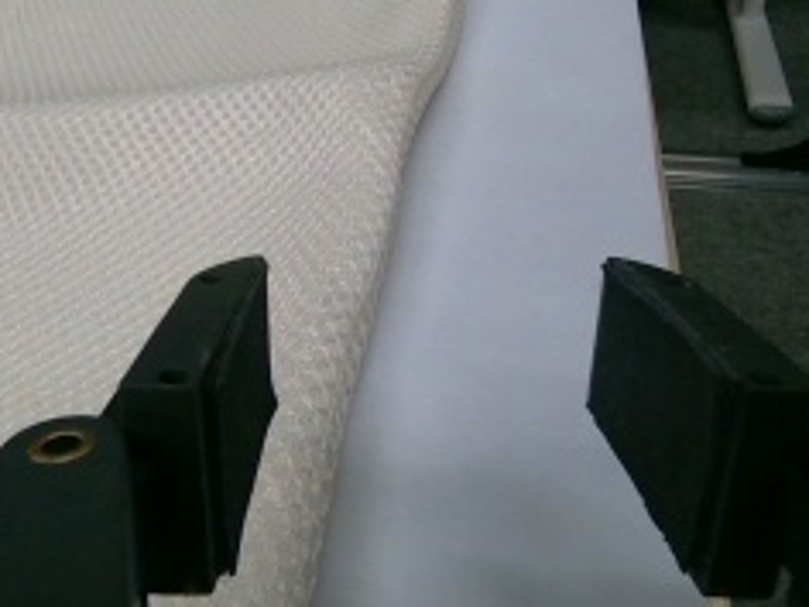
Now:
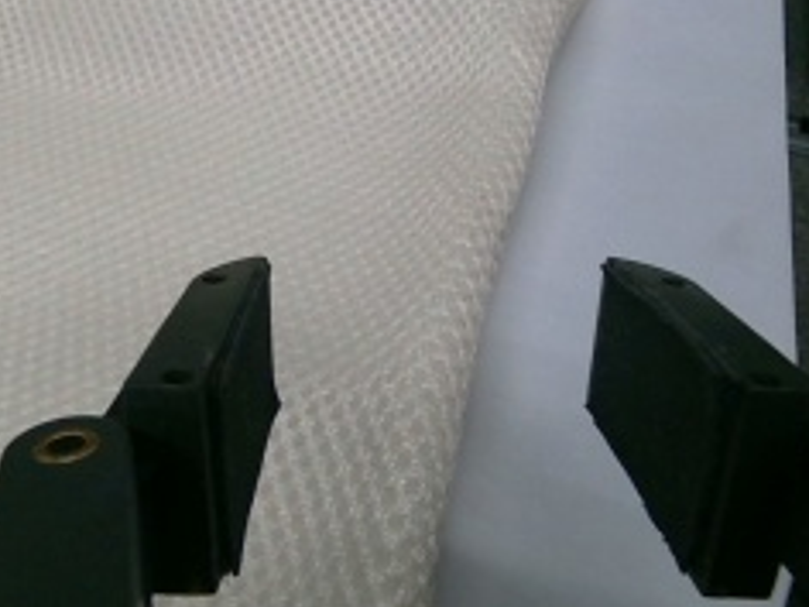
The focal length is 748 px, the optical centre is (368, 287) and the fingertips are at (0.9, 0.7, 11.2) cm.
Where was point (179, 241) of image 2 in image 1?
[31, 375]
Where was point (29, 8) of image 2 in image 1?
out of view
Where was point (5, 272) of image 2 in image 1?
out of view
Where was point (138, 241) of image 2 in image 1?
out of view
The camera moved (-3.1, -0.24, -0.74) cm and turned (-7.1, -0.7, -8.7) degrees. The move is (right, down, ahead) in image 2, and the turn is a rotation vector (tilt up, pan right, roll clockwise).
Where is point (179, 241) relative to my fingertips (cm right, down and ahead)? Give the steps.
In image 1: (31, 375)
Lens distortion: small
Corrected for the turn = (31, 375) rotated by (7.1, 0.7, 8.7) degrees = (40, 231)
Parallax in x = 40 − 179 = -139 px
Pixels from centre = 40 − 368 = -328 px
Depth = (focal length × move right − pixels from centre × move ahead) / parallax = (748 × (-3.1) − (-328) × (-0.74)) / (-139) = (-2318.8 − 242.72) / (-139) = -2561.52 / (-139) = 18.4 cm
Right of the camera = (x − centre x) × depth / focal length = (179 − 368) × 18.4 / 748 = -4.6 cm
Down from the camera = (y − centre y) × depth / focal length = (241 − 287) × 18.4 / 748 = -1.1 cm
From the fingertips = (right, down, depth) − fingertips = (-4.6, -1.1, 18.4) − (0.9, 0.7, 11.2) = (-5.5, -1.8, 7.2) cm
Between the fingers? no
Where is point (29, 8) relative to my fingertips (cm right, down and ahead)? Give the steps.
In image 1: out of view, so can't triangulate
Depth by eye ≈ 22.8 cm
Right of the camera = (x − centre x) × depth / focal length = (29 − 368) × 22.8 / 748 = -10.3 cm
Down from the camera = (y − centre y) × depth / focal length = (8 − 287) × 22.8 / 748 = -8.5 cm
From the fingertips = (right, down, depth) − fingertips = (-10.3, -8.5, 22.8) − (0.9, 0.7, 11.2) = (-11.2, -9.2, 11.6) cm
Between the fingers? no
